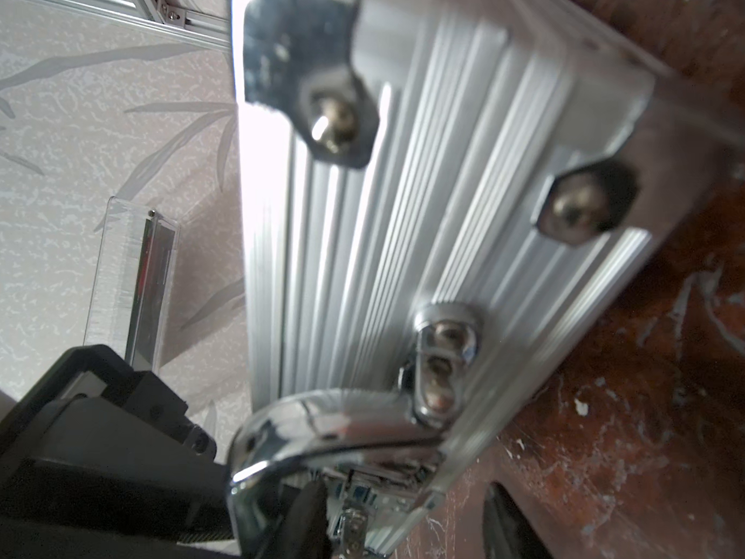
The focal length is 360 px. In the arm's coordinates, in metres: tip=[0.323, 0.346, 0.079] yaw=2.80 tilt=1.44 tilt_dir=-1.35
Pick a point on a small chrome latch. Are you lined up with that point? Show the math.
Small chrome latch: pixel (350, 530)
Where the gripper would land if lowered straight down: (625, 502)
Error right in the image ~ -0.024 m
Error up in the image ~ -0.007 m
Image right, in the arm's axes = (cos(yaw), sin(yaw)) = (cos(2.80), sin(2.80)) = (-0.942, 0.335)
Image up, in the arm's axes = (-sin(yaw), cos(yaw)) = (-0.335, -0.942)
Move = error right * image right + error up * image up = -0.024 * (-0.942, 0.335) + (-0.007) * (-0.335, -0.942) = (0.025, -0.001) m
Goal = tip + move = (0.323, 0.346) + (0.025, -0.001) = (0.348, 0.345) m
Distance to move = sqrt(0.025**2 + (-0.001)**2) = 0.025 m
Lined up (within 0.02 m)? 0.025 >= 0.02, so no
